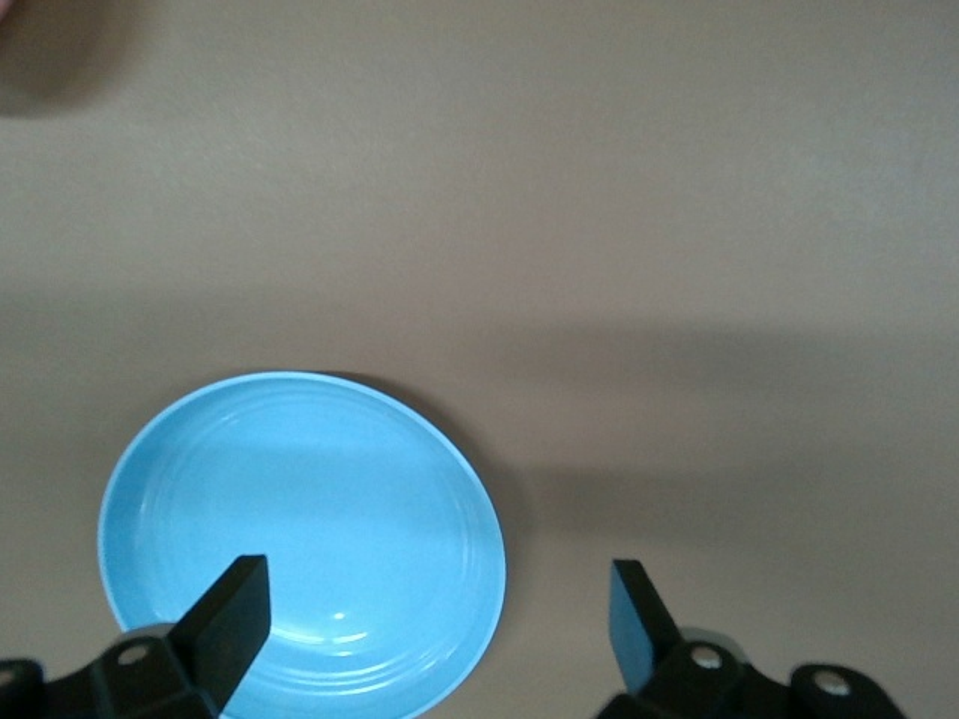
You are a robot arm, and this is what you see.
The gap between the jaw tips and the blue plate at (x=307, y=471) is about 15.0 cm.
